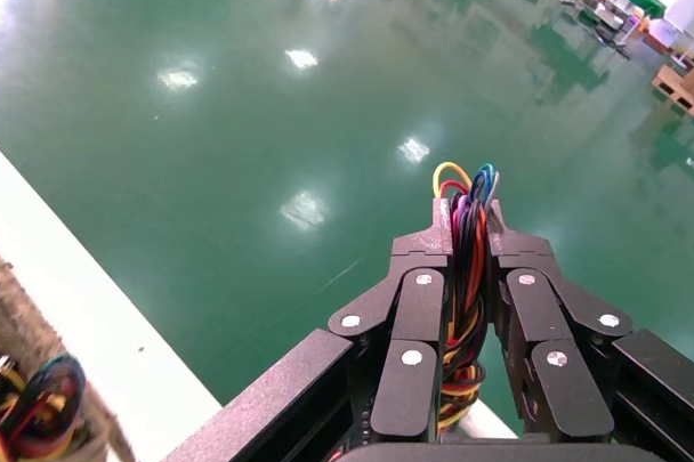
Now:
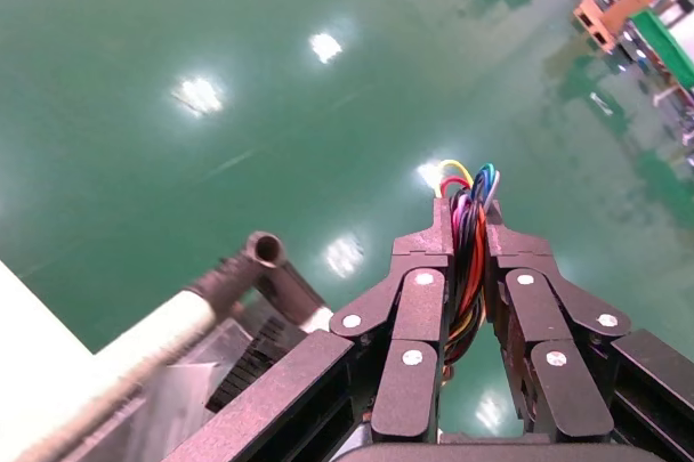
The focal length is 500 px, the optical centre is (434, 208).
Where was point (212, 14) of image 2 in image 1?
[319, 139]
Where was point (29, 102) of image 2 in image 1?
[180, 234]
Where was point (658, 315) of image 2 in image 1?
out of view
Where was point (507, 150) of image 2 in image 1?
[604, 225]
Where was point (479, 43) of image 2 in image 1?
[562, 127]
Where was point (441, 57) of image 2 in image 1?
[526, 146]
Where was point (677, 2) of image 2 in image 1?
out of view
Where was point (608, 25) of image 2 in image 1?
[692, 89]
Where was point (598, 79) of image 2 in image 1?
[691, 143]
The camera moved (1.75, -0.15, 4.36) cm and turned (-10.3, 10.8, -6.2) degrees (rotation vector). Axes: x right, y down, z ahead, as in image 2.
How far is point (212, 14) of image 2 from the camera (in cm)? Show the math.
Same point in image 1: (319, 139)
Lens distortion: small
Without the rotation = (319, 139) rotated by (10.3, -10.8, 6.2) degrees = (220, 17)
Shift in x = 220 − 212 = 8 px, too small to triangulate
Depth ≈ 168.5 cm
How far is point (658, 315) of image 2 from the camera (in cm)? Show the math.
Same point in image 1: out of view, so can't triangulate
Depth ≈ 275.6 cm
